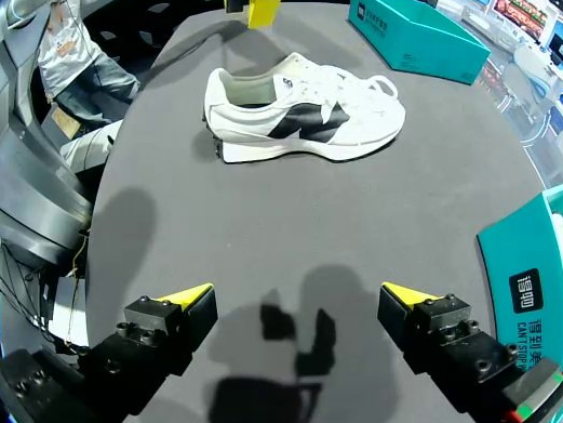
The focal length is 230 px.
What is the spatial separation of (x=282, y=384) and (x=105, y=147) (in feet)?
2.967

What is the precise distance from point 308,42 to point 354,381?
0.685 meters

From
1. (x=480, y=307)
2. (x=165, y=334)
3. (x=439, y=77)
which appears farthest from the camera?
(x=439, y=77)

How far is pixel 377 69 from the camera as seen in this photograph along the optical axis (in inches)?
16.40

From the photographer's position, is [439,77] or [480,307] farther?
[439,77]

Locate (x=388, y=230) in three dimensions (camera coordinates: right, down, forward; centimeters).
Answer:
(13.5, 2.5, 26.8)

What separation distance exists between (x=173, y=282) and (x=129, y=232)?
110 millimetres

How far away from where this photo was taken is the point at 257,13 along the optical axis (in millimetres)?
141

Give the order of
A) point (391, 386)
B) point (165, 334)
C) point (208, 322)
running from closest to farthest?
point (165, 334), point (208, 322), point (391, 386)

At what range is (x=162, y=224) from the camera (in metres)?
0.286

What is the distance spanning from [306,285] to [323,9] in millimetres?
953

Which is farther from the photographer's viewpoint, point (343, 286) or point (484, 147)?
point (484, 147)

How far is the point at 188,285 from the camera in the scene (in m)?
0.252

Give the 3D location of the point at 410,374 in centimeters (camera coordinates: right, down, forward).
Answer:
(15.0, 20.0, 19.1)

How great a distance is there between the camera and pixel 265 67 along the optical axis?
42.0 cm

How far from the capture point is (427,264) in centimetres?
24.6

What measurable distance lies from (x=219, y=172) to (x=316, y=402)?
1.056 ft

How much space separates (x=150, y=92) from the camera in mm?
416

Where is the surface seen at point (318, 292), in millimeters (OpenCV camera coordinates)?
(40, 91, 244)

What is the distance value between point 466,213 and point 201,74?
584 millimetres

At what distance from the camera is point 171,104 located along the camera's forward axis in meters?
0.387

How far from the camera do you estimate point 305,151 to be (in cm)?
32.2

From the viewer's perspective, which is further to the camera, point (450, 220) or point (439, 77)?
point (439, 77)
